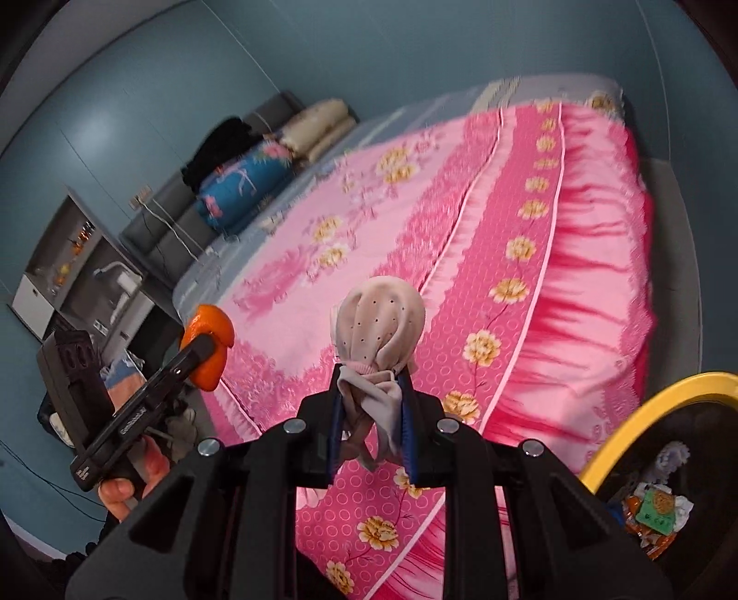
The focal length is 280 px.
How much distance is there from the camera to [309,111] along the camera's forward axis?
1706mm

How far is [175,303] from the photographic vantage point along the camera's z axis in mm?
1482

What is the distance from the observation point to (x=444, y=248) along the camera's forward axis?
49.1 centimetres

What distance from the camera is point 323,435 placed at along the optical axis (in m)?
0.080

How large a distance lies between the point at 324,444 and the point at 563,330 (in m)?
0.317

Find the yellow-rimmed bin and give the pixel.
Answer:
(646, 416)

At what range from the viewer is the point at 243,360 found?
0.619 meters

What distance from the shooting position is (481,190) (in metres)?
0.515

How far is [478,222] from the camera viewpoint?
1.559 feet

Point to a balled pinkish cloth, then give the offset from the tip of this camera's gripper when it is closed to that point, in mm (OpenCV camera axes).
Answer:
(381, 323), offset (3, -27, -14)

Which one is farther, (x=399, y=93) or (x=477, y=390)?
(x=399, y=93)

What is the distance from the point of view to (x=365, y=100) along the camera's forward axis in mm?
1710

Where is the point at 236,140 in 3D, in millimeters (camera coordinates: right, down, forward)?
(-836, -990, 1416)

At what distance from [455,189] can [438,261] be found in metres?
0.192

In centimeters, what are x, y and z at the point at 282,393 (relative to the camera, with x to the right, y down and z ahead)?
(-16.2, 17.1, 47.6)

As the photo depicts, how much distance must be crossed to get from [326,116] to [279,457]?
210.0cm

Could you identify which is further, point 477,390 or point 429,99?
point 429,99

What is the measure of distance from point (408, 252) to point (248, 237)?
1.098 metres
